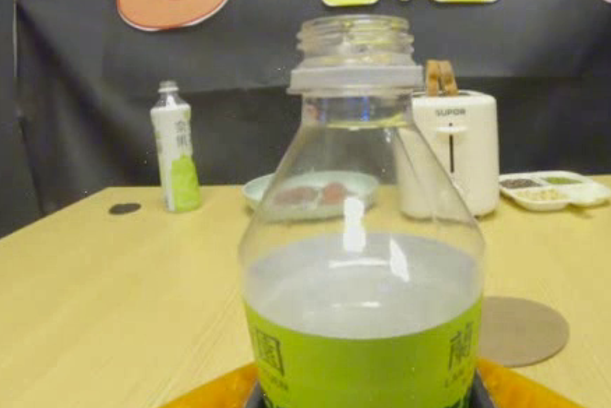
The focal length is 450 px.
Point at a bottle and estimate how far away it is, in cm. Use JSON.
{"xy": [363, 242], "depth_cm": 9.9}
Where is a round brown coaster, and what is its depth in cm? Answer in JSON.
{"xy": [523, 329], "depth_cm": 29.3}
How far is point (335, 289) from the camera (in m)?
0.10
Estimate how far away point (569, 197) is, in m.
0.57
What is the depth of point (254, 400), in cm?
11.7
